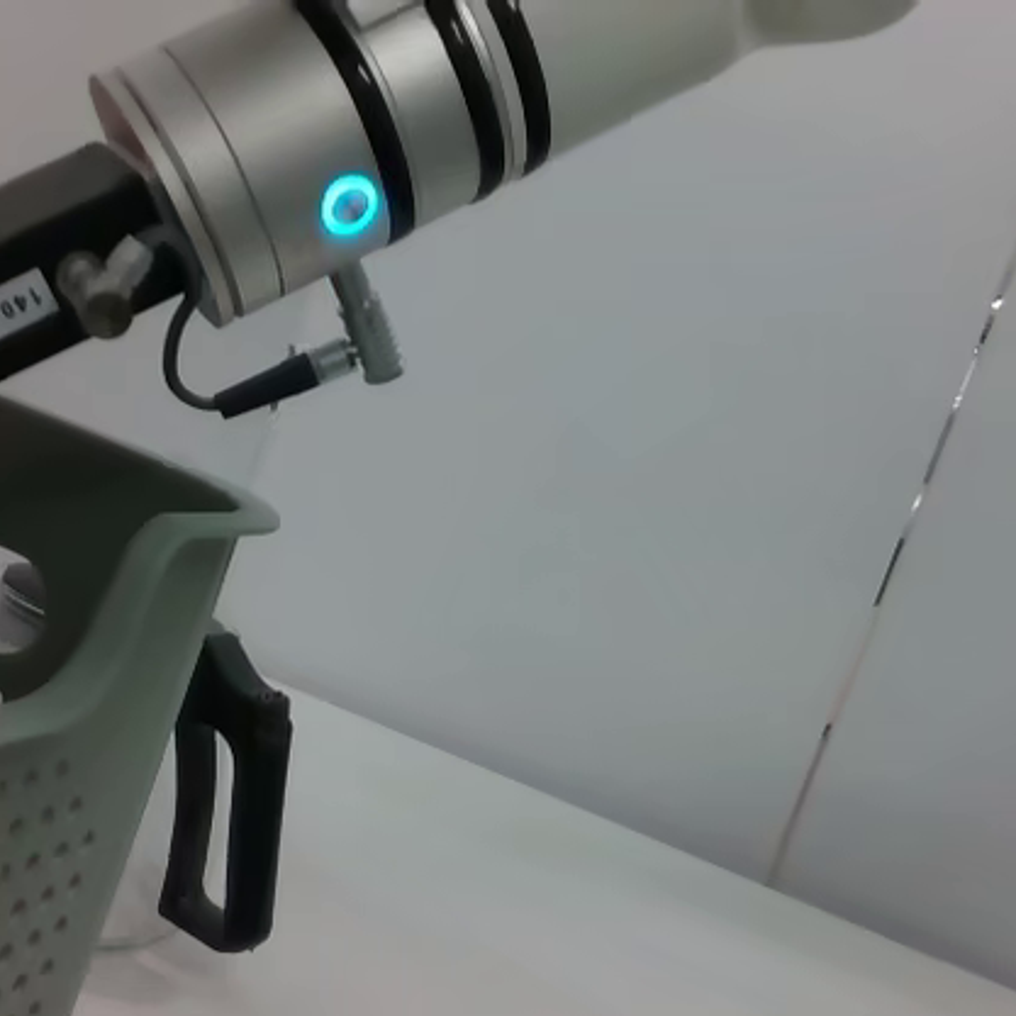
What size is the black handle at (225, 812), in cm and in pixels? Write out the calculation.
Actual span ~ 10.4 cm
Edges: (212, 948), (242, 650)
Apparent span = sqrt((242 - 212)**2 + (948 - 650)**2) = 300 px
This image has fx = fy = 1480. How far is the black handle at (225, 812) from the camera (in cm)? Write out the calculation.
Distance from the camera = focal length * actual span / apparent span = 1480 * 10.4 / 300 = 51.3 cm
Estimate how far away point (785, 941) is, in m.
0.78
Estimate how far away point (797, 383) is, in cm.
86.3
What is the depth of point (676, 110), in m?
0.87
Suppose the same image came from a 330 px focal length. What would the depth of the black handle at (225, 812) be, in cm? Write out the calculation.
Distance from the camera = focal length * actual span / apparent span = 330 * 10.4 / 300 = 11.4 cm
